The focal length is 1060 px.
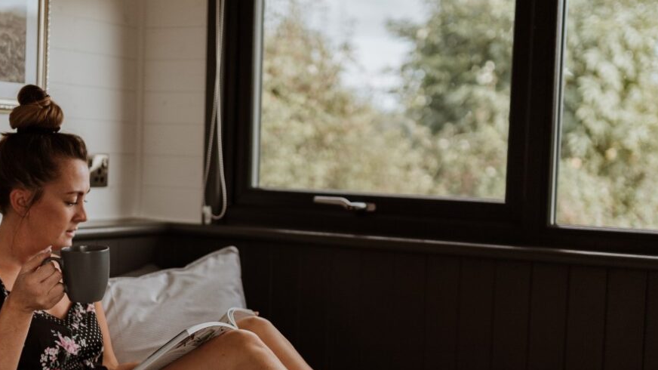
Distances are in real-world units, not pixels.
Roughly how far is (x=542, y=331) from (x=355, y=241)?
591 mm

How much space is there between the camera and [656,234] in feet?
9.13

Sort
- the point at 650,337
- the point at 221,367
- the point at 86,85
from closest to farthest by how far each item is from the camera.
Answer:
the point at 221,367
the point at 650,337
the point at 86,85

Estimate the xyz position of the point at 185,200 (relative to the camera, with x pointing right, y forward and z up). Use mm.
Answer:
(-471, 3459, -51)

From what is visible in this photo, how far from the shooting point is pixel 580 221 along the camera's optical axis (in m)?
2.92

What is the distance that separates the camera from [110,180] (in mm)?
3406

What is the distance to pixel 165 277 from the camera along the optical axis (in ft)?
9.74

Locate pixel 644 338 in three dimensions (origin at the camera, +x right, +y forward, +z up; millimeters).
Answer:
(799, 2713, -390)

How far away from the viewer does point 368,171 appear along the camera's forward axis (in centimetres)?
324

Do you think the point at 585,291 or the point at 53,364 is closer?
the point at 53,364

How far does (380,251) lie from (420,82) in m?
0.52

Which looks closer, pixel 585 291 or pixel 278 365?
pixel 278 365

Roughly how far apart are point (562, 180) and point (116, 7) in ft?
4.95

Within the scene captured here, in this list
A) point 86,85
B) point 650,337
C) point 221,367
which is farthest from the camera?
point 86,85

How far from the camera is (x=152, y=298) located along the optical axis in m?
2.85

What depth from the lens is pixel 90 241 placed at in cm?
308

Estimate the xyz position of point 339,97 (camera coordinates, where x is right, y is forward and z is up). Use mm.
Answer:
(30, 3296, 268)

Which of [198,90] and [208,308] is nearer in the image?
[208,308]

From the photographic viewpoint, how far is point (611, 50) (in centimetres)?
288

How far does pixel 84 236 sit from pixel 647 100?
159 cm

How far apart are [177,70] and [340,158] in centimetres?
63

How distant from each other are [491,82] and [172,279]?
1.06m

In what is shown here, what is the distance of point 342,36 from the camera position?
130 inches
